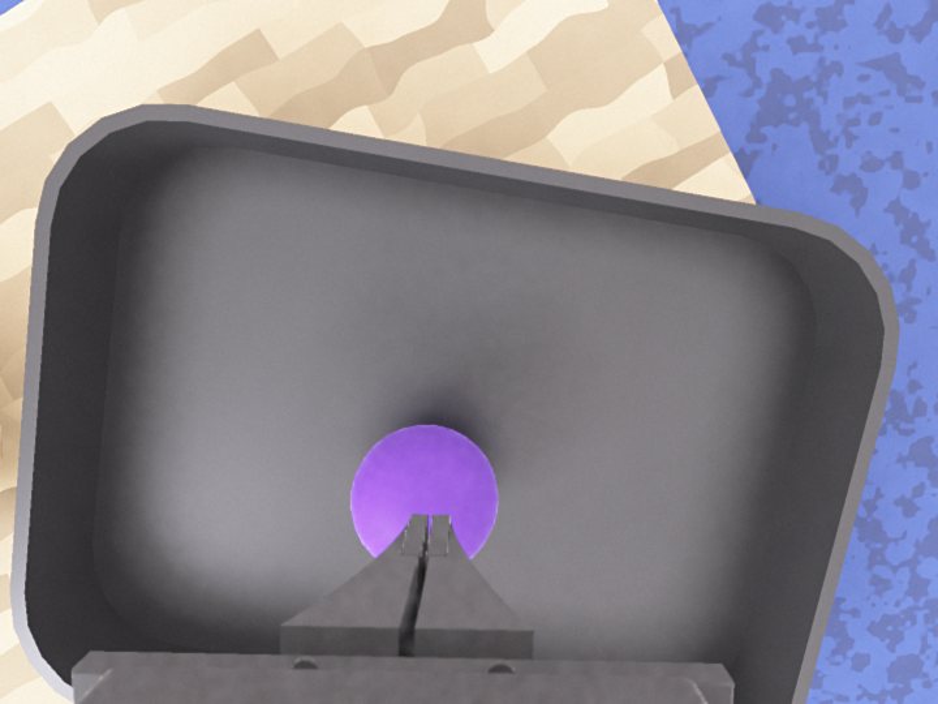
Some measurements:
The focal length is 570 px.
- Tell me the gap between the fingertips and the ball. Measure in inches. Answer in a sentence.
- The separation between the fingertips and the ball measures 1.1 in.
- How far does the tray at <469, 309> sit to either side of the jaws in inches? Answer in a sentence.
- The horizontal offset in the image from the tool tip to the tray is 0.5 in to the right.
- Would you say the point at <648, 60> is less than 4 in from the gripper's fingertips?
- No
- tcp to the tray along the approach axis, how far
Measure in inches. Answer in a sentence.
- In the pointing direction, the distance still to close between the jaws and the tray is 3.1 in.
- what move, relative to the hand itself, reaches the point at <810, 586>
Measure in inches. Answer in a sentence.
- I can touch the point at <810, 586> with my fingertips by moving 5.7 in to the right, 1.5 in down and 1.8 in forward.
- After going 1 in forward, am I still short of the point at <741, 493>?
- Yes
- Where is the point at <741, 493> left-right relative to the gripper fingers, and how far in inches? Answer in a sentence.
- Relative to the jaws, the side-to-side position of the point at <741, 493> is 5.2 in to the right.
